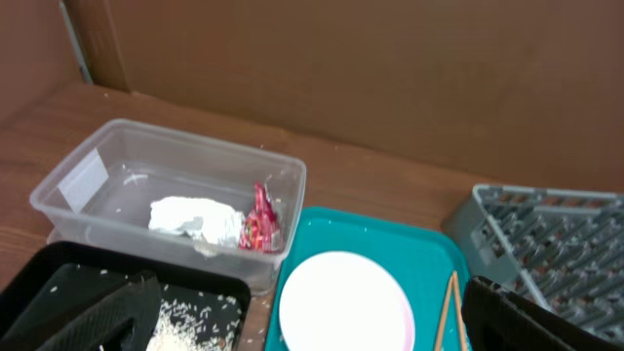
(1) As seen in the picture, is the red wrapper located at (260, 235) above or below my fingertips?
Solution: Above.
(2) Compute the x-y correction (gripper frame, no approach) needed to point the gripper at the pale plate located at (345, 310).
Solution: 4.6 cm right, 29.3 cm down.
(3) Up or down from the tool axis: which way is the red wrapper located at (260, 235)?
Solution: Down.
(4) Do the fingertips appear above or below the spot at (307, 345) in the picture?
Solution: Above.
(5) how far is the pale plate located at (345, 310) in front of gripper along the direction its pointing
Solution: 24.6 cm.
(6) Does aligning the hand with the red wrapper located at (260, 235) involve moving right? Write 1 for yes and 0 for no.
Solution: 0
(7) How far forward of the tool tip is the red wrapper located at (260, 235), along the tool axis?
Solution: 31.2 cm.
